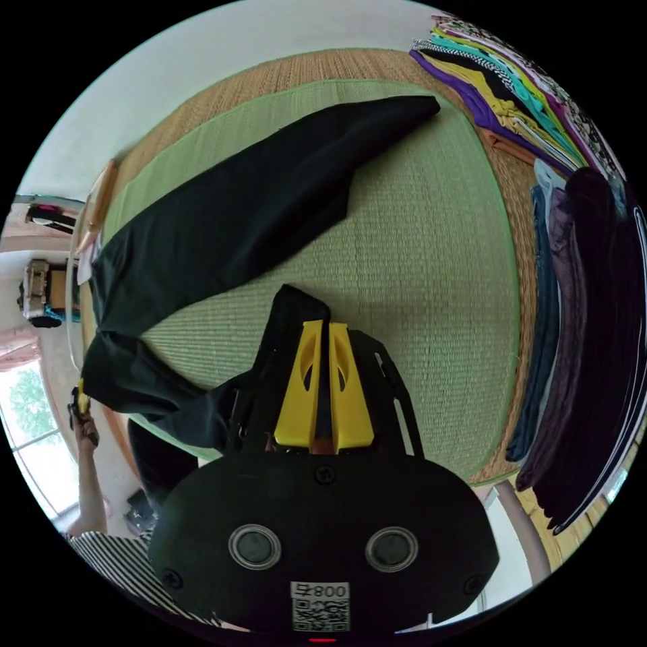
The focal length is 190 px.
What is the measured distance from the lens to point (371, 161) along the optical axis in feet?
0.771
